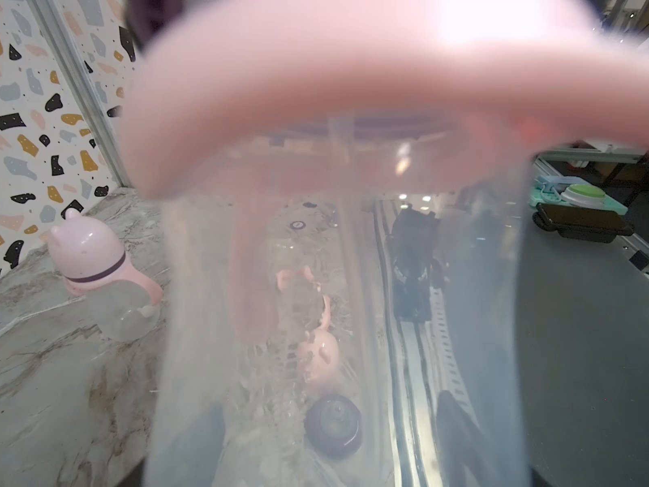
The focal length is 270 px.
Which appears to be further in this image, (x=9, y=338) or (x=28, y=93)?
(x=28, y=93)

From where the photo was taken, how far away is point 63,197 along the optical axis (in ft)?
2.086

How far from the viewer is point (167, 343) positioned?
0.414m

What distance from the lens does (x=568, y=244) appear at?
2.060 feet

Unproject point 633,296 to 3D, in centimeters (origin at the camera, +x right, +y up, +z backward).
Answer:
(58.4, -9.4, -51.5)

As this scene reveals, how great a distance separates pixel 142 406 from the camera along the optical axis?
34.0cm

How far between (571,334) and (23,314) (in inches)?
35.66

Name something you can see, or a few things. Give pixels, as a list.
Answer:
- blurred pink collar [359,84]

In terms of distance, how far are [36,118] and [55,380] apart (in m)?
0.528

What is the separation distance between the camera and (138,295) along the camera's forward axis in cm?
38.0

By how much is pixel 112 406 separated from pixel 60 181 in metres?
0.554

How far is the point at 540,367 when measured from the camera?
40.0cm

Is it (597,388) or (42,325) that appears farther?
(42,325)

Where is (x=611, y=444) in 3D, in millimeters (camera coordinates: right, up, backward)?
(353, -232, -328)

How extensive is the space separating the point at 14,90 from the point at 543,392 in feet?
3.403

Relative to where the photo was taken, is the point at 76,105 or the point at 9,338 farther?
the point at 76,105

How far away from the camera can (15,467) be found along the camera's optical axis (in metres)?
0.287

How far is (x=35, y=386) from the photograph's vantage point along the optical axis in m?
0.353
